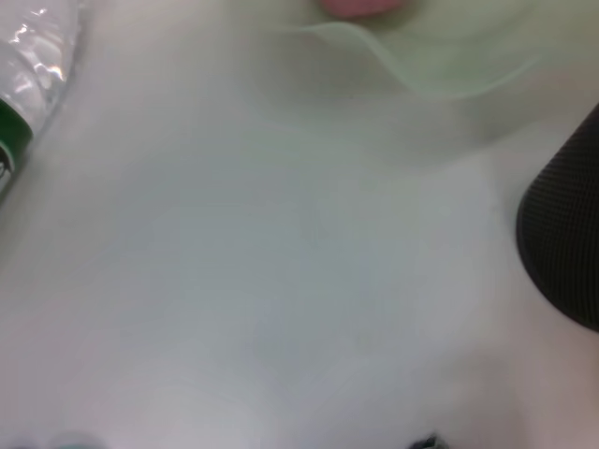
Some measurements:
depth separation the surface at x=538, y=198 to the surface at x=211, y=65 ... 51 mm.
the surface at x=127, y=248 distance from lens ... 228 mm.
depth to the surface at x=34, y=139 ... 247 mm.
